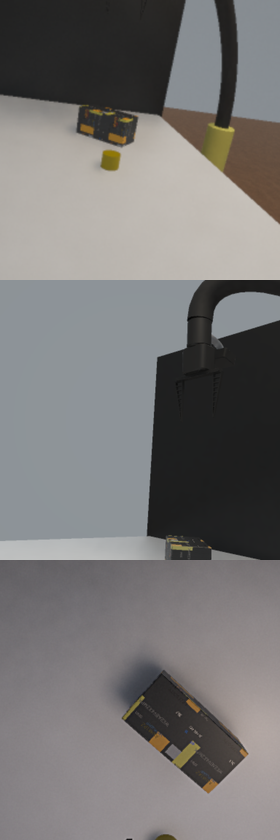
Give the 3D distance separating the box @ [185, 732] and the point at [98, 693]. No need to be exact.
Going straight from the box @ [185, 732] to the point at [98, 693] covers 13cm.
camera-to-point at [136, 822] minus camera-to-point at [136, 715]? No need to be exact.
Subtracting the depth of the point at [136, 715] from that of the point at [136, 822] gives 9cm.
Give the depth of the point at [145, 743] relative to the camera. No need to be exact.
The z-distance from the camera to the point at [145, 743] is 42cm.
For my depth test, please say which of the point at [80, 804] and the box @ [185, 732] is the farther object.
Comparing the point at [80, 804] with the box @ [185, 732], the object at greater depth is the point at [80, 804].
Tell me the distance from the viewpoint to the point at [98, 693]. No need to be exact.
Measured from the camera, the point at [98, 693] is 42cm away.
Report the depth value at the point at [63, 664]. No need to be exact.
The distance between the lens and the point at [63, 664] is 42cm.
